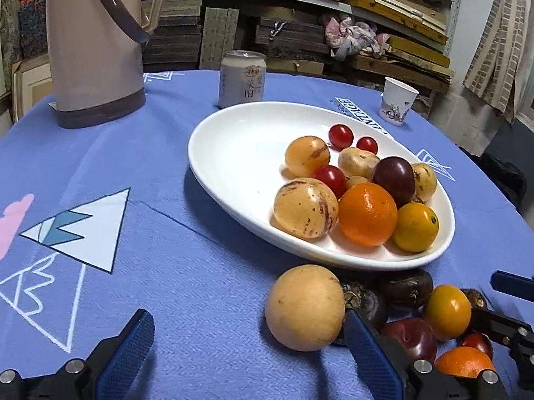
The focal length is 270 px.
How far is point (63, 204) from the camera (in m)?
0.20
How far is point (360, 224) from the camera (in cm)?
16.5
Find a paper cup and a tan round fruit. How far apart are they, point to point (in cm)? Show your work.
Paper cup: at (398, 100), depth ≈ 39.5 cm
Tan round fruit: at (305, 308), depth ≈ 11.9 cm
Gap in the image plane ≈ 38.9 cm
Depth gap = 39.5 − 11.9 = 27.6 cm
Total distance = √(gap in the image plane² + depth gap²) = √(38.9² + 27.6²) = 47.7 cm
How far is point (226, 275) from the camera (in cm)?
17.0
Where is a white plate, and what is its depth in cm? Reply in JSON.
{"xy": [232, 148], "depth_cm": 25.3}
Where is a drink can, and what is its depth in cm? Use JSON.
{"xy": [242, 78], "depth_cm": 31.1}
